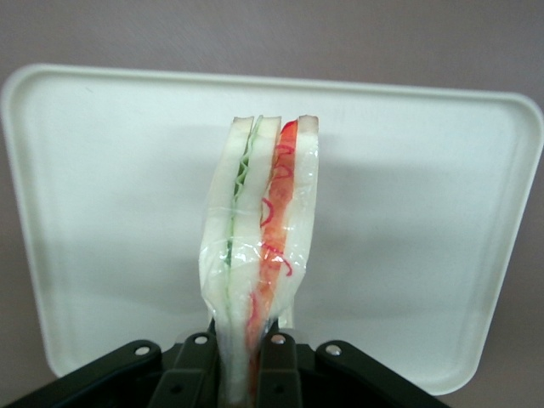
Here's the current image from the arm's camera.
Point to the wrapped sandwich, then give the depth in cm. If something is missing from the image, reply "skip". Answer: (258, 246), 12.9 centimetres
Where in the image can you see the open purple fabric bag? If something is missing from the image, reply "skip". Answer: skip
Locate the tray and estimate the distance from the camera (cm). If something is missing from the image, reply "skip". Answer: (102, 212), 25.4 centimetres
